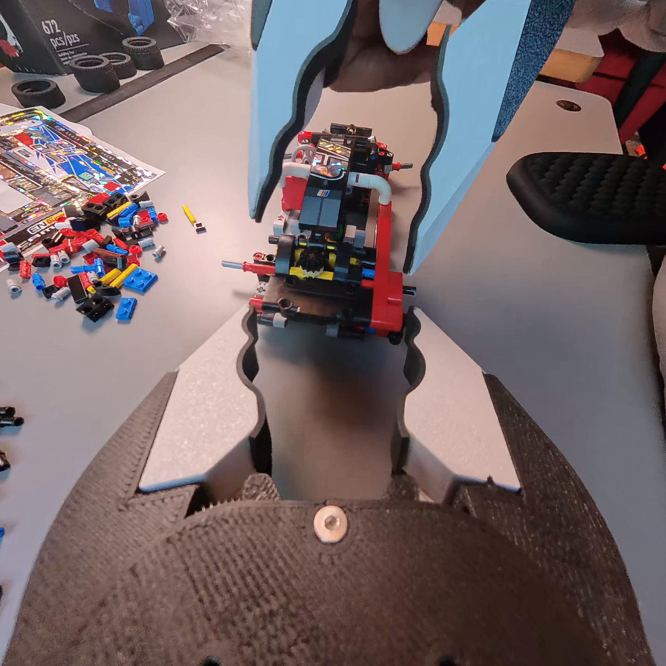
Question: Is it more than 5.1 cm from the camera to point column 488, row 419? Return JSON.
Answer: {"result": true}

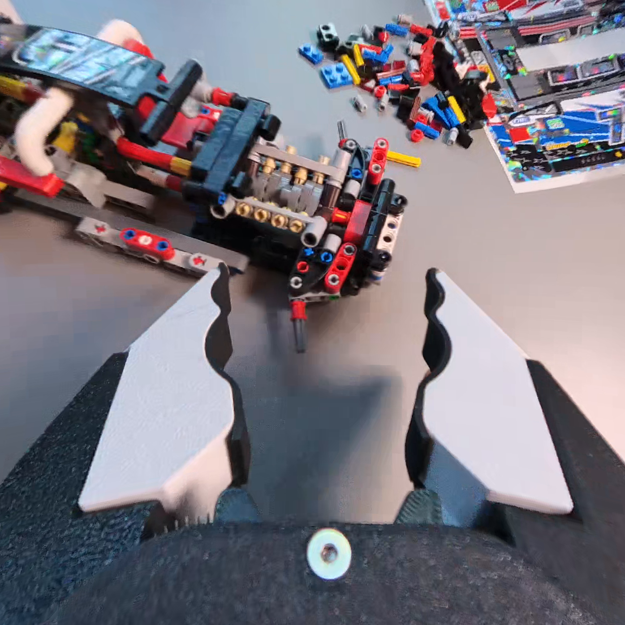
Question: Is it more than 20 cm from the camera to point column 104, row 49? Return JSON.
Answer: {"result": false}

